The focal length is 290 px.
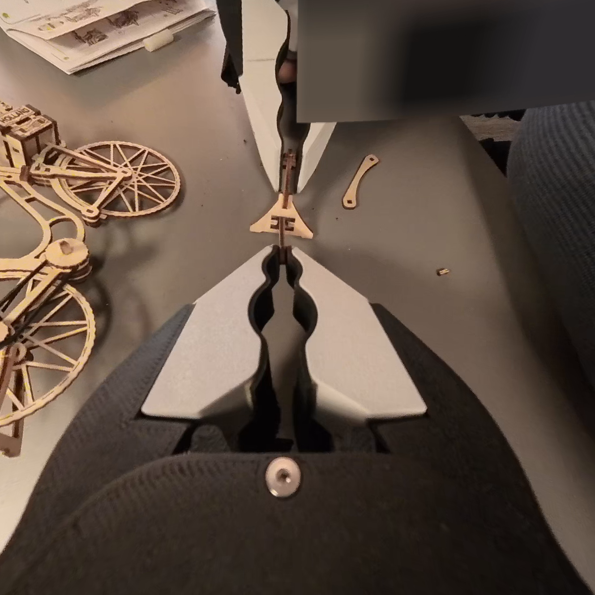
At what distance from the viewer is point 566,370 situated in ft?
0.570

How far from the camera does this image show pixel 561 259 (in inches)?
6.48

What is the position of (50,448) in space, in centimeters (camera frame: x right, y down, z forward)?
(-10.9, 6.6, 12.9)

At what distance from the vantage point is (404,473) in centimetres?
5.4

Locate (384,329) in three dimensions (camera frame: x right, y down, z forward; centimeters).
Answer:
(2.6, 0.9, 8.8)

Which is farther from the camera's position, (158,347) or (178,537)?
(158,347)

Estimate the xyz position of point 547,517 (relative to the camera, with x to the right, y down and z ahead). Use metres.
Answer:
(0.113, 0.099, 0.144)

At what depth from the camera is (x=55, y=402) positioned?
13.5 cm

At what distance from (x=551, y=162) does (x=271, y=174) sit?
15.6 centimetres

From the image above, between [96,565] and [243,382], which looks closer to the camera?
[96,565]

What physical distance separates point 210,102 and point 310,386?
9.72 inches

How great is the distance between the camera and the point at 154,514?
47 mm

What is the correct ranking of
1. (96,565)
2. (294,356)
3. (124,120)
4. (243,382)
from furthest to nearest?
(124,120) > (294,356) > (243,382) > (96,565)

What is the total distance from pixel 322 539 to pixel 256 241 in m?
0.156

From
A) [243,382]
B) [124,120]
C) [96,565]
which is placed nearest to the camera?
[96,565]

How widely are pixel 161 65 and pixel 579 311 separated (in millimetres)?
345

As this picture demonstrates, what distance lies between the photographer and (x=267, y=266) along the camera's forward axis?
11.7 centimetres

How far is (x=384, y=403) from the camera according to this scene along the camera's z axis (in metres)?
0.069

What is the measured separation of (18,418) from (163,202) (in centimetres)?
12.6

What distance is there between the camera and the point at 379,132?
234mm

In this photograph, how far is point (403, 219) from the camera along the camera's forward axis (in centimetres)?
20.2

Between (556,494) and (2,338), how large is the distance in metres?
0.250
